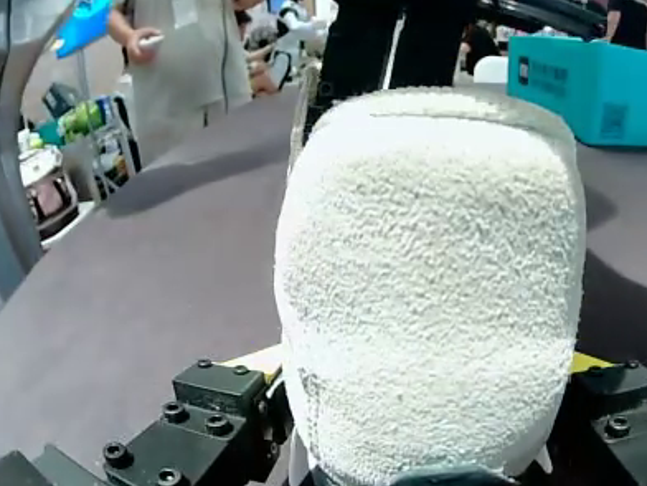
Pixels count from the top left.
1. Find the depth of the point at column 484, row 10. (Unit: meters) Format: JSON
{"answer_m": 0.087}
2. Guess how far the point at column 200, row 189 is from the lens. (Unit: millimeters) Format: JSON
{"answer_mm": 372}
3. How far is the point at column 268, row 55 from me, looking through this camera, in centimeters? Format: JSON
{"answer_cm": 298.3}
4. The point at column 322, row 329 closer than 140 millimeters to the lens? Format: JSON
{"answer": true}
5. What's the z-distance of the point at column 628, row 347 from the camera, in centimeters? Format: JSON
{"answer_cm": 11.4}
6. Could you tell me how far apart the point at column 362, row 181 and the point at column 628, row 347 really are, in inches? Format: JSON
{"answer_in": 6.3}
